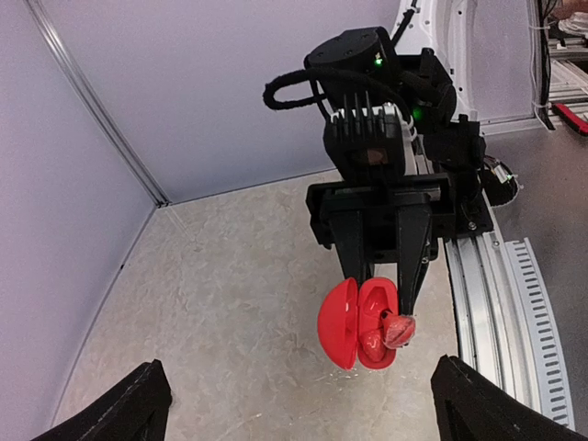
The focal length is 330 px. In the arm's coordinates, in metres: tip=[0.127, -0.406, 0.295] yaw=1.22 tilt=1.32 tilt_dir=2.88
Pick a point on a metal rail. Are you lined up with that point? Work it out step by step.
Metal rail: pixel (501, 303)
Going straight down, the gripper lands: below the picture
Offset right in the picture ≈ 0.171 m
Offset up in the picture ≈ 0.150 m
Picture right, in the arm's axes = (cos(yaw), sin(yaw)) = (cos(1.22), sin(1.22)) = (0.344, 0.939)
Picture up, in the arm's axes = (-sin(yaw), cos(yaw)) = (-0.939, 0.344)
Move = offset right × picture right + offset up × picture up = 0.171 × (0.344, 0.939) + 0.150 × (-0.939, 0.344) = (-0.082, 0.212) m
Goal = tip + move = (0.127, -0.406) + (-0.082, 0.212) = (0.045, -0.194) m
Distance to move = √((-0.082)² + 0.212²) = 0.227 m
Lined up (within 0.02 m)? 0.227 ≥ 0.02, so no
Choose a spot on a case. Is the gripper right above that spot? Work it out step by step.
Case: pixel (342, 323)
Going straight down, the gripper lands: below the picture
Offset right in the picture ≈ 0.008 m
Offset up in the picture ≈ 0.041 m
Picture right, in the arm's axes = (cos(yaw), sin(yaw)) = (cos(1.22), sin(1.22)) = (0.344, 0.939)
Picture up, in the arm's axes = (-sin(yaw), cos(yaw)) = (-0.939, 0.344)
Move = offset right × picture right + offset up × picture up = 0.008 × (0.344, 0.939) + 0.041 × (-0.939, 0.344) = (-0.036, 0.022) m
Goal = tip + move = (0.127, -0.406) + (-0.036, 0.022) = (0.091, -0.384) m
Distance to move = √((-0.036)² + 0.022²) = 0.042 m
Lined up (within 0.02 m)? 0.042 ≥ 0.02, so no
